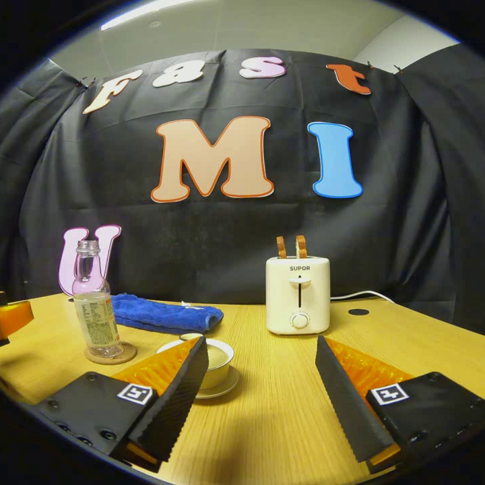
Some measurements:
> I need the width of the white toaster.
A: 12cm
B: 9cm
C: 6cm
A: 12cm
> Give an estimate of the distance between the round cork coaster seen at column 129, row 352 and the white toaster seen at column 297, row 275.
A: 55cm
B: 34cm
B: 34cm
> Identify whichever of the white toaster and the round cork coaster seen at column 129, row 352 lies farther from the camera.
A: the round cork coaster
B: the white toaster
B: the white toaster
